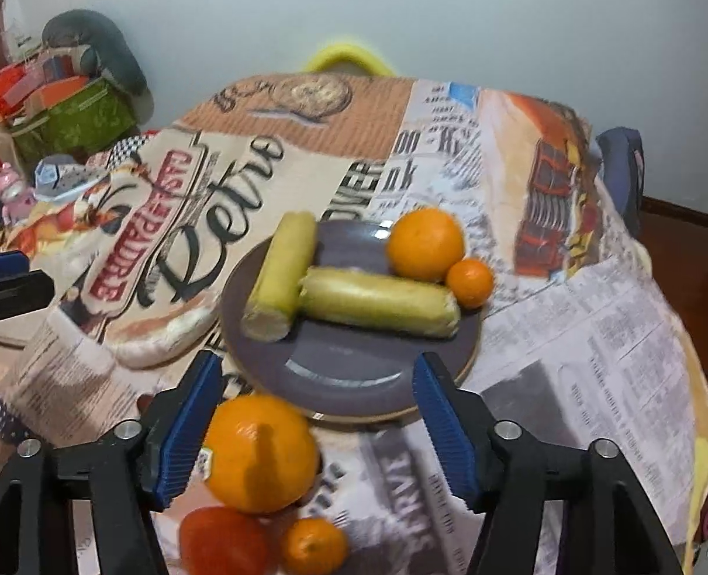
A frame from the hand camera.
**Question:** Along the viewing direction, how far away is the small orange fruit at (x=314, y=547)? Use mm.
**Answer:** 144mm

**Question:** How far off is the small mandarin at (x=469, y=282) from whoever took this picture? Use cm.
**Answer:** 24.7cm

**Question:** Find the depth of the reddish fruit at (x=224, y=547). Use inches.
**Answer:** 5.1in

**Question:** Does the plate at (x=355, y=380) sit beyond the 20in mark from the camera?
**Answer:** no

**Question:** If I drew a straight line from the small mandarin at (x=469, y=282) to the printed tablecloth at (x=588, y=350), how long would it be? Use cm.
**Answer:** 11.8cm

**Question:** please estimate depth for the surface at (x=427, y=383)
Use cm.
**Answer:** 10.5cm

